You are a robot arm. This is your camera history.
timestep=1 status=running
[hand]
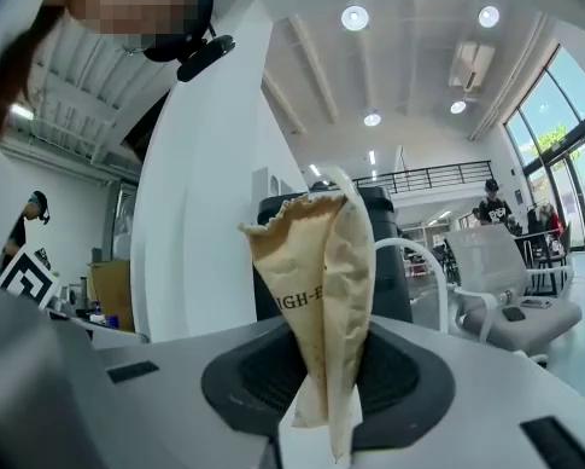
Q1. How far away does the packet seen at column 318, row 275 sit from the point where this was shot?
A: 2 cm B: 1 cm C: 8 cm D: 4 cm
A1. C

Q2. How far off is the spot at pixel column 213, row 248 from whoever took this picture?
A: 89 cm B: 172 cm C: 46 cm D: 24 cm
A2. C

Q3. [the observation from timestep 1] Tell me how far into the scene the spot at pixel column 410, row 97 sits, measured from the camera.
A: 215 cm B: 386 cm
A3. B

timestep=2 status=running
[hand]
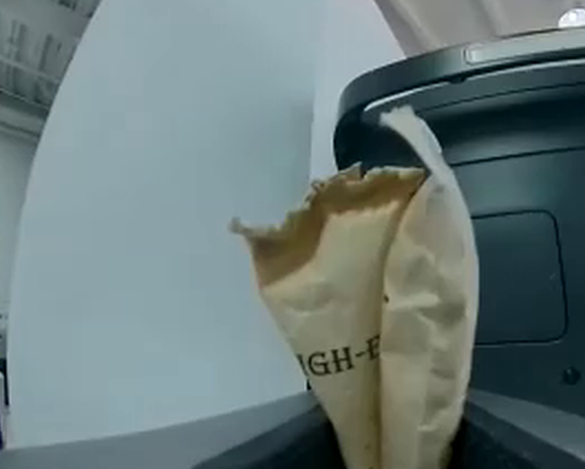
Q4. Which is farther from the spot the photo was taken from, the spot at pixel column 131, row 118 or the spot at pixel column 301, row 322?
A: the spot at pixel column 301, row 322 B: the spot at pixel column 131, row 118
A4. B

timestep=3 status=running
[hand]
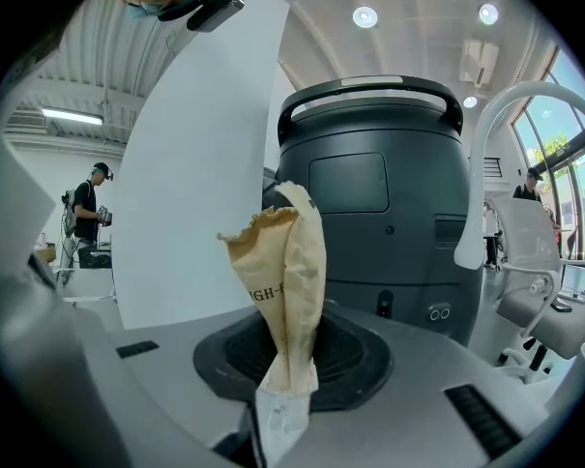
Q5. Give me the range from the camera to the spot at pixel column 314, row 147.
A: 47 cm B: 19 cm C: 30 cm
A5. C

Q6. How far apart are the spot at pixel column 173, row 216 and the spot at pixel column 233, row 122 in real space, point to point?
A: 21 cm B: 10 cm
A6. A

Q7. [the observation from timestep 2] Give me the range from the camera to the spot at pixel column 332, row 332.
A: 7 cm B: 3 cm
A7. A

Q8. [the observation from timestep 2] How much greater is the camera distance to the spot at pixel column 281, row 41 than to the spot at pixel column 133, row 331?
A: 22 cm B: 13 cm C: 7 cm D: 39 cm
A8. B

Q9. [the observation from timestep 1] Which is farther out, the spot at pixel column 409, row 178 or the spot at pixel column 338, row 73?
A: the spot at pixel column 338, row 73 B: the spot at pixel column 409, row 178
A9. B

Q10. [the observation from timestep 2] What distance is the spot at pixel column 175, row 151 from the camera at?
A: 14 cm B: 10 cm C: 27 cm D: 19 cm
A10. C

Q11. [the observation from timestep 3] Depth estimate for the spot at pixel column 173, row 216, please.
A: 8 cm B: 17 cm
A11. B

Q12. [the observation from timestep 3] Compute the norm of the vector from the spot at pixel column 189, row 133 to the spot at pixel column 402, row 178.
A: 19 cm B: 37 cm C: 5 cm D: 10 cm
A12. B

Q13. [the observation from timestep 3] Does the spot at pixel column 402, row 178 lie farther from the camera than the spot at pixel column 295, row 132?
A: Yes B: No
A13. B

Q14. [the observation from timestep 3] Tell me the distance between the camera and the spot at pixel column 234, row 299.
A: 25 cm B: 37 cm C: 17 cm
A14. A

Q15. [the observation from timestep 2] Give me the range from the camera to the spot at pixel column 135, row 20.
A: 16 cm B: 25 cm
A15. B

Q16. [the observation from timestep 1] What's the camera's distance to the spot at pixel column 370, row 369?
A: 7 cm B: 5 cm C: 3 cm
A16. A

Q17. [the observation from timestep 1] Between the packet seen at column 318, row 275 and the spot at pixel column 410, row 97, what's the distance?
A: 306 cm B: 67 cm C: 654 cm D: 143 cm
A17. C

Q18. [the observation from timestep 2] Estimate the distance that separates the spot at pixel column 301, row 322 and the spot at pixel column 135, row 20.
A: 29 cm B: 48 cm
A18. A

